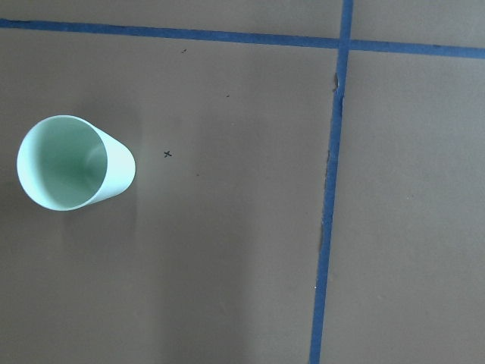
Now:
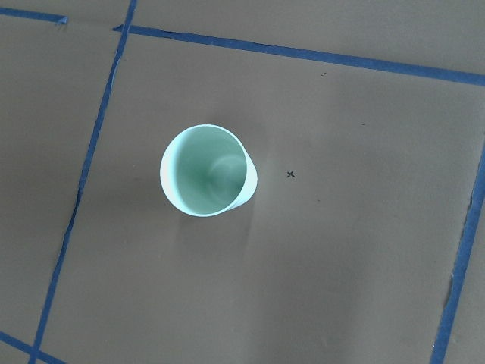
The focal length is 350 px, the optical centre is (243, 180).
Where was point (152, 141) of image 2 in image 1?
[19, 141]
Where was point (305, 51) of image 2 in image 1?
[163, 30]
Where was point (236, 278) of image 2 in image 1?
[130, 265]
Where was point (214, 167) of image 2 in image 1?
[89, 158]
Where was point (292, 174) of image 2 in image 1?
[168, 153]
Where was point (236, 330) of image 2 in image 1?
[139, 314]
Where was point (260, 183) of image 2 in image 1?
[139, 167]
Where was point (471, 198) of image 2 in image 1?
[329, 151]
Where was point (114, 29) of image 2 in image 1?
out of view
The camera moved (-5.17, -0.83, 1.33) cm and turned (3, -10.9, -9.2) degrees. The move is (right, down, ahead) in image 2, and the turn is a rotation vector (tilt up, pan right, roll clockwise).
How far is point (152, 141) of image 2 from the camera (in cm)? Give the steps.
In image 1: (19, 141)
Lens distortion: small
Without the rotation = (19, 141) rotated by (-3, 10.9, 9.2) degrees = (111, 135)
Shift in x = 111 - 152 = -41 px
Pixels from centre = 111 - 243 = -132 px
Depth = (focal length × move right - pixels from centre × move ahead) / shift = (350 × (-5.17) - (-132) × 1.33) / (-41) = (-1809.5 - (-175.56)) / (-41) = -1633.94 / (-41) = 39.9 cm
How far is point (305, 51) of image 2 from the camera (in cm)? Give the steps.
In image 1: (163, 30)
Lens distortion: small
Without the rotation = (163, 30) rotated by (-3, 10.9, 9.2) degrees = (254, 49)
Shift in x = 254 - 305 = -51 px
Pixels from centre = 254 - 243 = 11 px
Depth = (focal length × move right - pixels from centre × move ahead) / shift = (350 × (-5.17) - 11 × 1.33) / (-51) = (-1809.5 - 14.63) / (-51) = -1824.13 / (-51) = 35.8 cm
